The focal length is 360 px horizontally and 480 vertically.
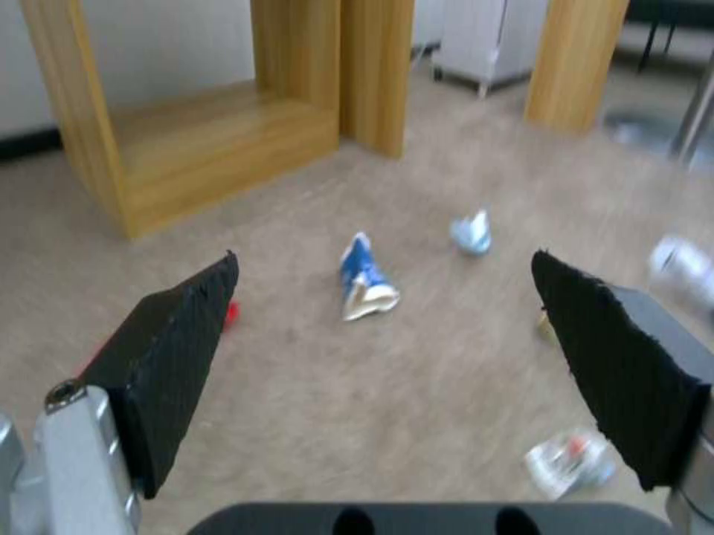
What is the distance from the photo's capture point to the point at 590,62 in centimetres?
116.7

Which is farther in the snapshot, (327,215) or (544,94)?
(544,94)

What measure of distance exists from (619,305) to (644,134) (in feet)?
4.853

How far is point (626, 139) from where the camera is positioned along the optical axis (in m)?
1.218

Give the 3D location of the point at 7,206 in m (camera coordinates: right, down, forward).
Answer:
(-0.731, -0.086, 0.741)

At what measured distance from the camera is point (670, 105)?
1505 millimetres

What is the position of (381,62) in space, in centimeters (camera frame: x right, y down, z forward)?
(5.5, -38.3, 91.6)

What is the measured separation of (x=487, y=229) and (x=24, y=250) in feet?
2.838

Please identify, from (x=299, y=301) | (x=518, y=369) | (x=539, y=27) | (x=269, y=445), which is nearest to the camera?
(x=269, y=445)

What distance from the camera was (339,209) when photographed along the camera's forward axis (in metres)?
0.798

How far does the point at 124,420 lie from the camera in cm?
6.8

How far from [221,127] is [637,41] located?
238.7 cm

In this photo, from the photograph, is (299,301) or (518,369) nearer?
(518,369)

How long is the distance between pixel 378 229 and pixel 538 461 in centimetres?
43.6

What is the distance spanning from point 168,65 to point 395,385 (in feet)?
3.325

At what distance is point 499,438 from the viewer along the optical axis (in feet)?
1.435

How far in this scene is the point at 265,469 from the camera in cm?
39.9

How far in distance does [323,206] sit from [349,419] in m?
0.438

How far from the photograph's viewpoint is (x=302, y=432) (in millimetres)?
432

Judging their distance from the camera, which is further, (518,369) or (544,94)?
(544,94)

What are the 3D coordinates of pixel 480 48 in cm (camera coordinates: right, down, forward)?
(48.9, -65.2, 146.1)

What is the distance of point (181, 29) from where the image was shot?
1.058 meters

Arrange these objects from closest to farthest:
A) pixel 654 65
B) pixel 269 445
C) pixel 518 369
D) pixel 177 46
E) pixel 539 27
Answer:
pixel 269 445 → pixel 518 369 → pixel 177 46 → pixel 539 27 → pixel 654 65
